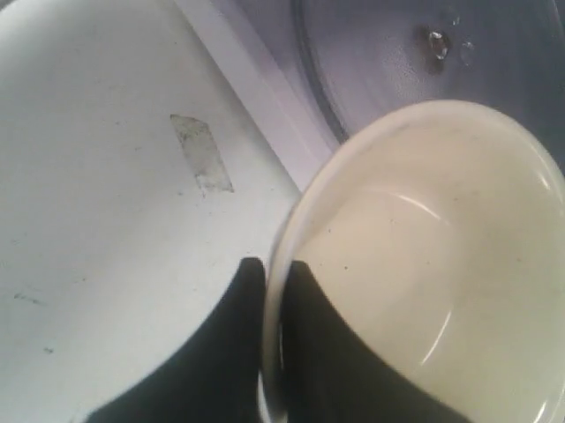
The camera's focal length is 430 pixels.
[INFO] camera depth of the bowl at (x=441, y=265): 17.2 centimetres
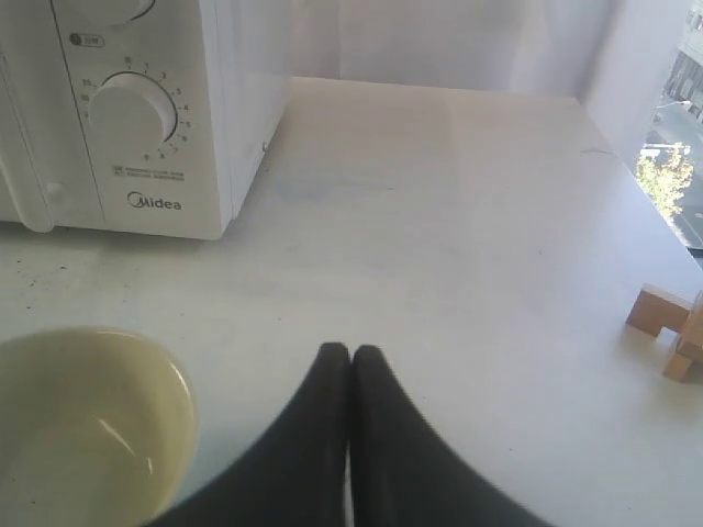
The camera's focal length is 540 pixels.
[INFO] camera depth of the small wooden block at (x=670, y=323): 34.2 centimetres
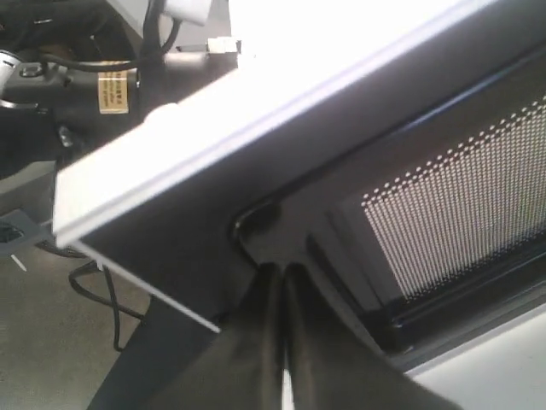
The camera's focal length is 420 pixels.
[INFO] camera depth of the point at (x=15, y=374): 155.2 centimetres
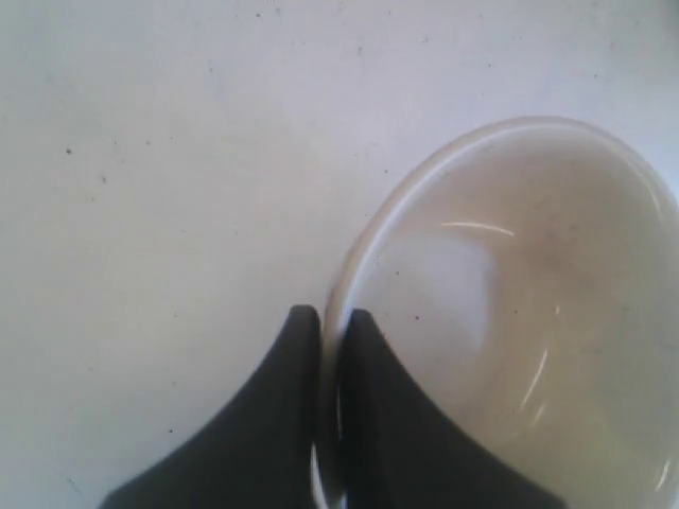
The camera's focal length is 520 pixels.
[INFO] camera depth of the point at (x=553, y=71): 21.0 centimetres
